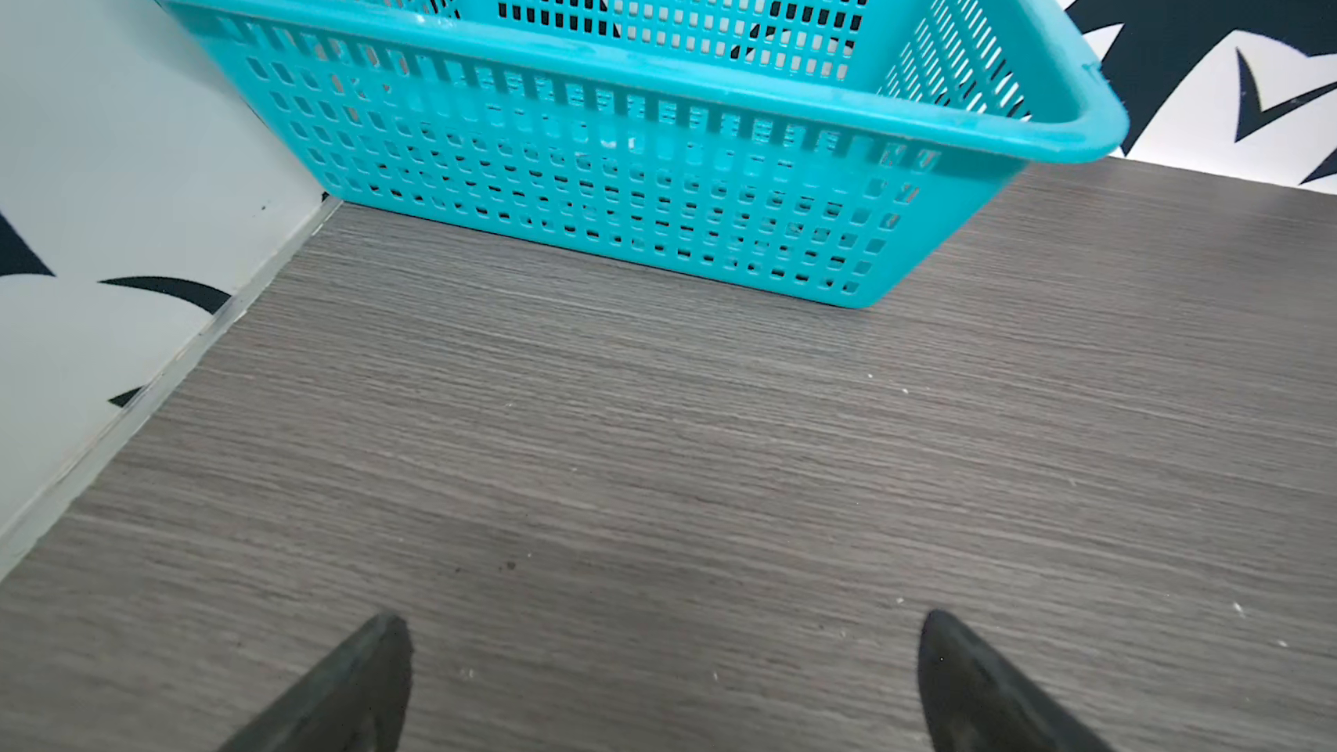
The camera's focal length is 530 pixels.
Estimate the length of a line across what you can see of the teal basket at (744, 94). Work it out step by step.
True span ≈ 32.1 cm
Opposite edges: (248, 101), (1118, 101)
Span in pixels = 1118 - 248 = 870 px
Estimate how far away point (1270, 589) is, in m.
0.184
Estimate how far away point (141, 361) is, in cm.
24.5
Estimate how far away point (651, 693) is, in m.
0.150
